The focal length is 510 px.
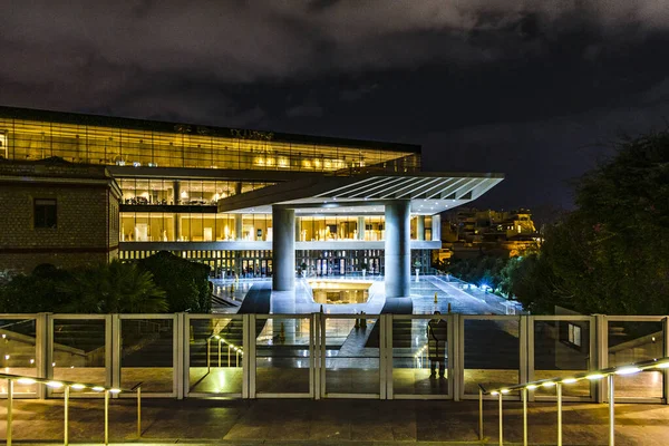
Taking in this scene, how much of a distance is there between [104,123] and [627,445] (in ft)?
183

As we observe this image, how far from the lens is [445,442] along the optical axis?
23.6 feet

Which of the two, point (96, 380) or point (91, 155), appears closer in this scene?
point (96, 380)

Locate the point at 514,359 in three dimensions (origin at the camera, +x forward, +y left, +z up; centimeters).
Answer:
(1038, -369, -280)

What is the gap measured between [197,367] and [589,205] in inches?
481

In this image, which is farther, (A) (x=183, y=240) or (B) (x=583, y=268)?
(A) (x=183, y=240)

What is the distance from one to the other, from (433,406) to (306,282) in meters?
34.7

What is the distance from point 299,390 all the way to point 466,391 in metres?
3.03

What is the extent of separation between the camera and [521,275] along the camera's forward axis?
30969 mm

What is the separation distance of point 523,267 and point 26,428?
95.9 feet

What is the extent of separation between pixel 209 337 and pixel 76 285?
762 centimetres

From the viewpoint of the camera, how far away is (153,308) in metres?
17.0

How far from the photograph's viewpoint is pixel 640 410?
8273 millimetres

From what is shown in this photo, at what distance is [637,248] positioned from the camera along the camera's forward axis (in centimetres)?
1396

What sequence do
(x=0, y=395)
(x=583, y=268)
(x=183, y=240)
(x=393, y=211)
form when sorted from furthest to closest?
1. (x=183, y=240)
2. (x=393, y=211)
3. (x=583, y=268)
4. (x=0, y=395)

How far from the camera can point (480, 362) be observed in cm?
1023

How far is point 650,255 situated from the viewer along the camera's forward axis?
13.3 m

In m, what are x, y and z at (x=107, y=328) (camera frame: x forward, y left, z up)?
(8.98, 4.02, -1.87)

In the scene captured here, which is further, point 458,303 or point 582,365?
point 458,303

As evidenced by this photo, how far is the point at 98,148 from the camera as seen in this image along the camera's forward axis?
5312cm

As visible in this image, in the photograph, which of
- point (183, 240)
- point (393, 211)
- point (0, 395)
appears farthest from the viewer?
point (183, 240)

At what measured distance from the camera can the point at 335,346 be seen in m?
11.1

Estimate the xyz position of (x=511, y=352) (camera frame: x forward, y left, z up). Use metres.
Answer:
(10.05, -3.51, -2.58)
